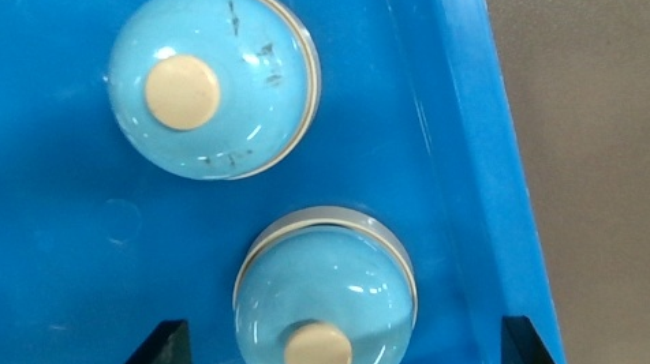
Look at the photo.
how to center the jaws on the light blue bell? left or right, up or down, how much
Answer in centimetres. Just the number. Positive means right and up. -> -0.6, 0.9
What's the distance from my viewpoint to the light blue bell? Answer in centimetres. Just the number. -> 15.9
